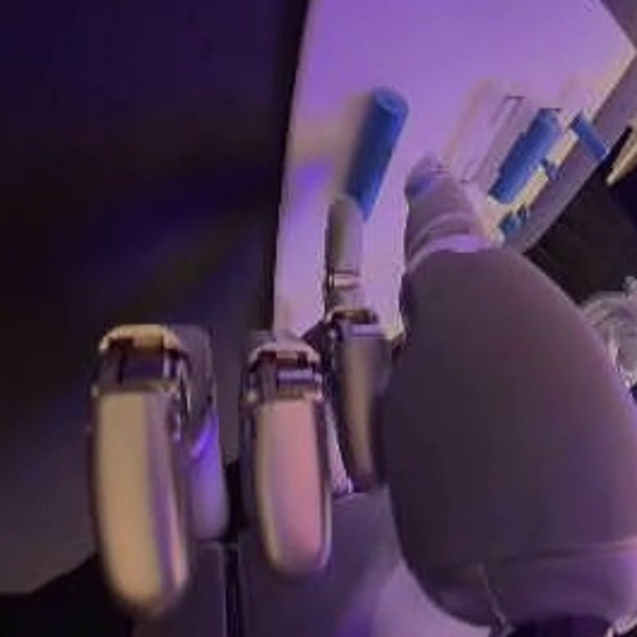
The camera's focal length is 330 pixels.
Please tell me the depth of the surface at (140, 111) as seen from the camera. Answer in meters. 0.080 meters.
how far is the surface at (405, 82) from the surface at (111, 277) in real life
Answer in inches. Looks like 5.1 inches.
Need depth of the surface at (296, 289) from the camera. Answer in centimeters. Approximately 19.0 centimeters.
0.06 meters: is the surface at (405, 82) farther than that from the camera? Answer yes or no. yes
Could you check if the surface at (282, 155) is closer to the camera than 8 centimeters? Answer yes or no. no
